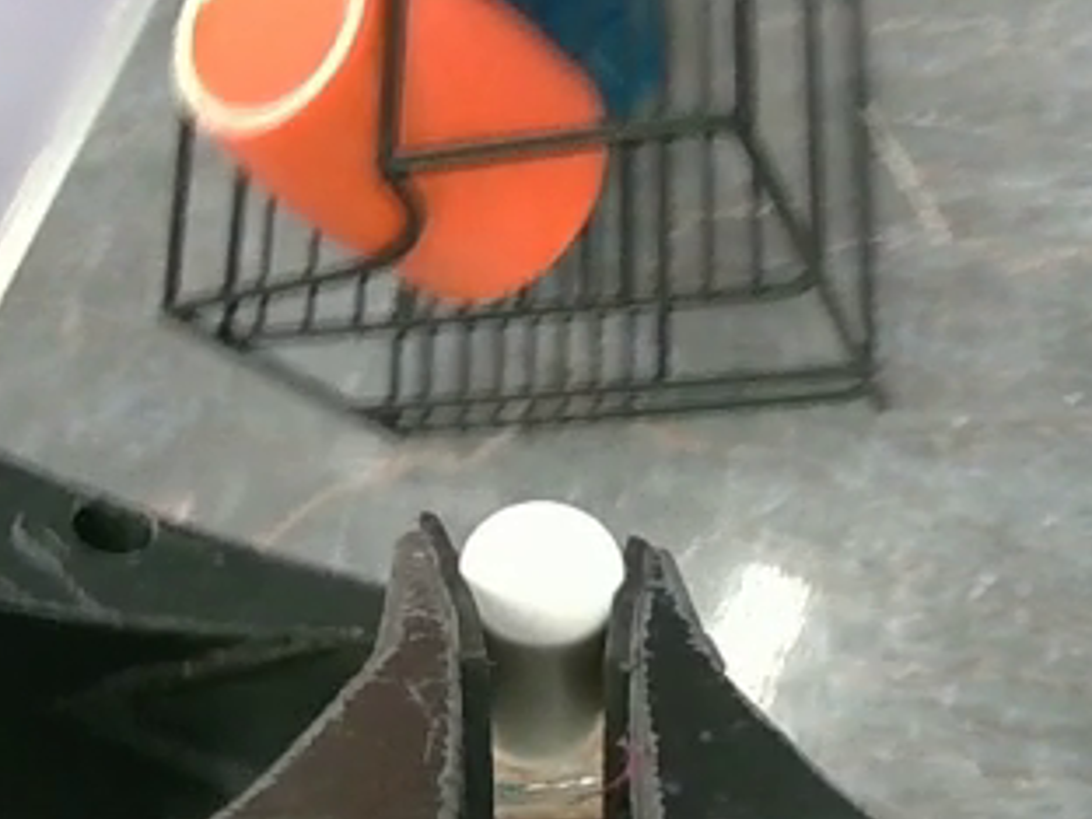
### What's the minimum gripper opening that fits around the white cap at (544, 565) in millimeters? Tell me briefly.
For the white cap at (544, 565), the width is 15 mm.

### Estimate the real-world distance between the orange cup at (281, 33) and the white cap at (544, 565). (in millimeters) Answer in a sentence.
As the crow flies, the orange cup at (281, 33) to the white cap at (544, 565) is 231 mm.

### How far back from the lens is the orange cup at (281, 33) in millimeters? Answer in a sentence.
The range from the camera to the orange cup at (281, 33) is 325 mm.

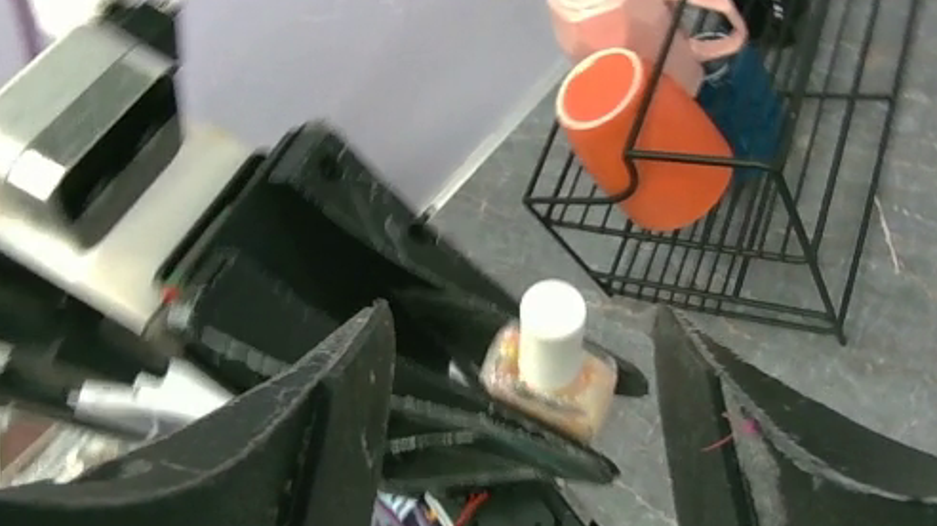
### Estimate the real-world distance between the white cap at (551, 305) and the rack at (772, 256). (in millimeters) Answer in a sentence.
As the crow flies, the white cap at (551, 305) to the rack at (772, 256) is 433 mm.

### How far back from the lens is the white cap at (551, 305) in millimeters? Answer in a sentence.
The range from the camera to the white cap at (551, 305) is 176 mm.

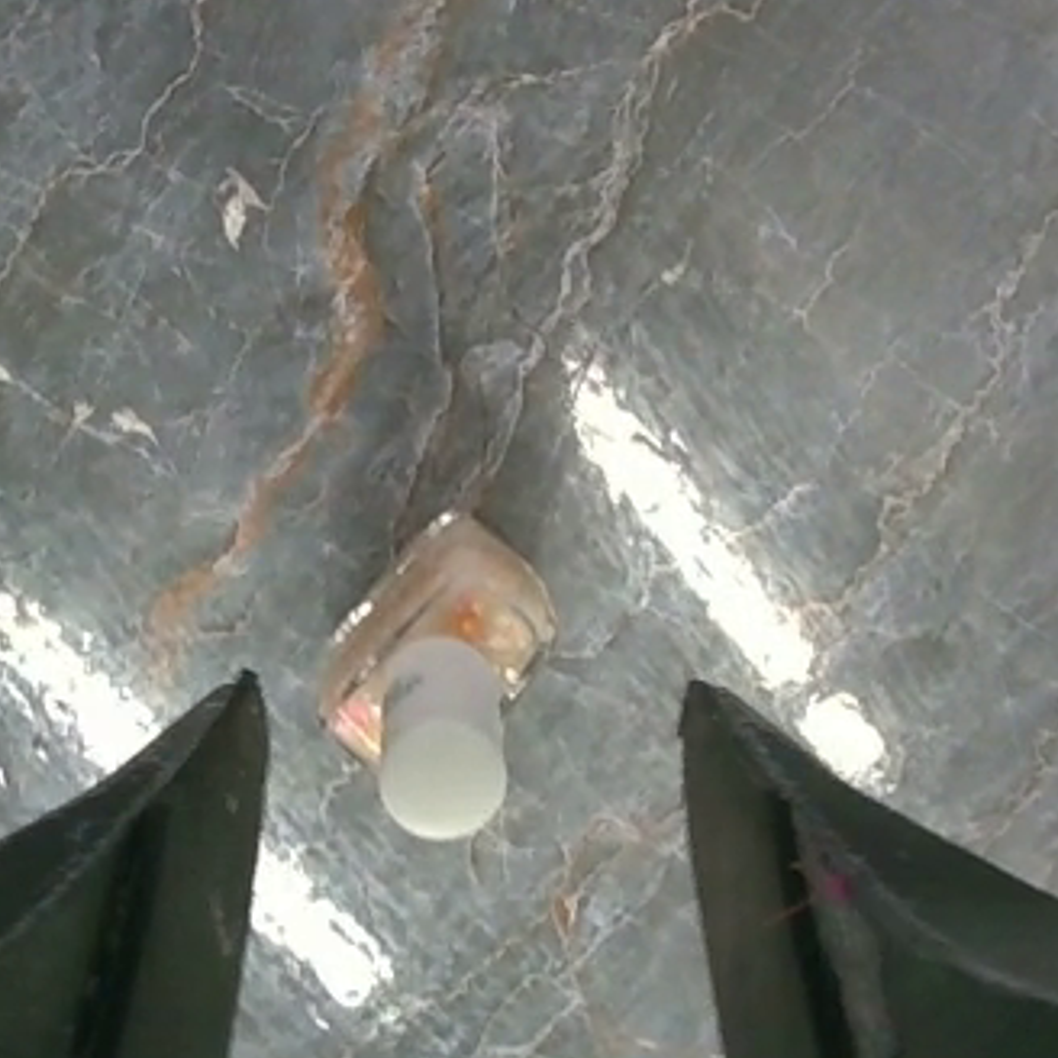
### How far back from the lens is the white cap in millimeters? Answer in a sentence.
The range from the camera to the white cap is 153 mm.

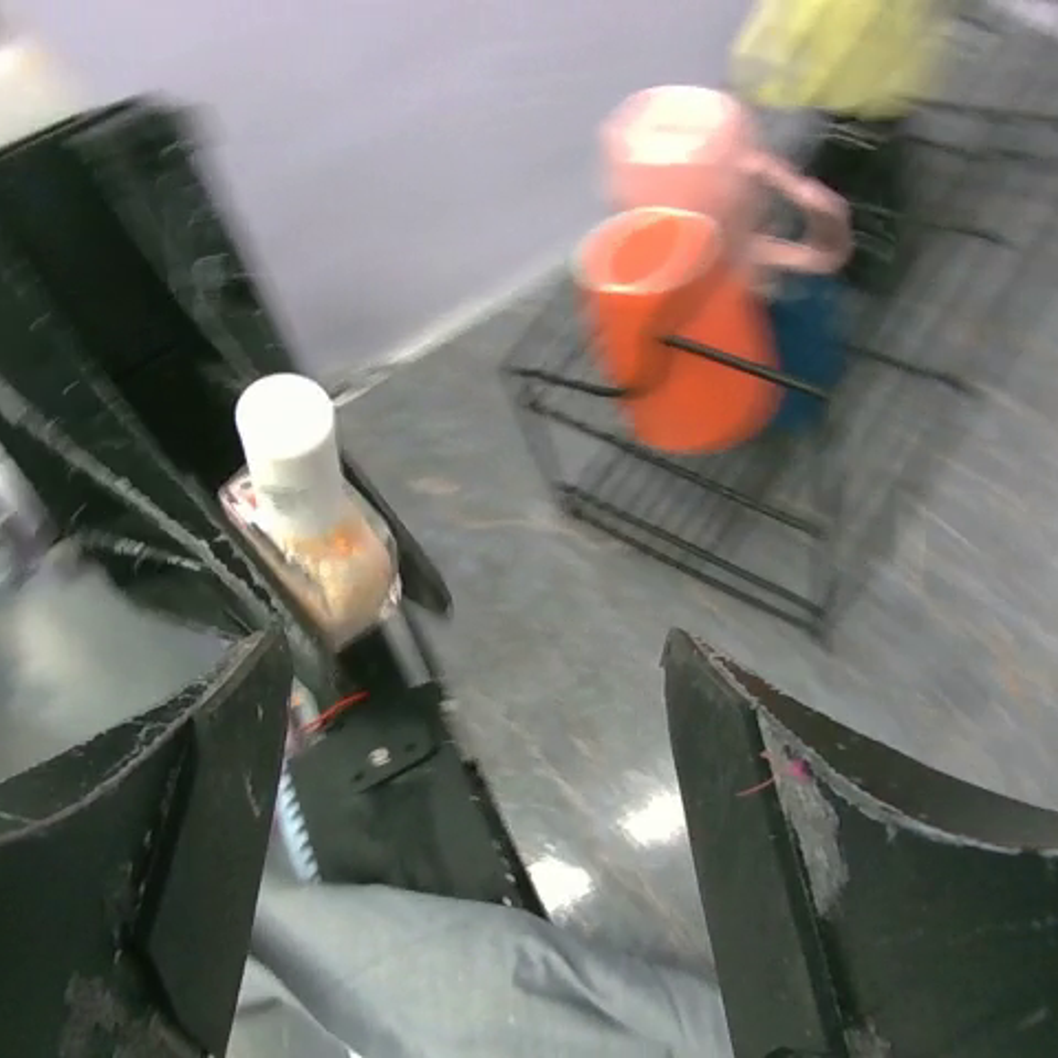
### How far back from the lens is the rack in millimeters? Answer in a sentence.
The range from the camera to the rack is 670 mm.

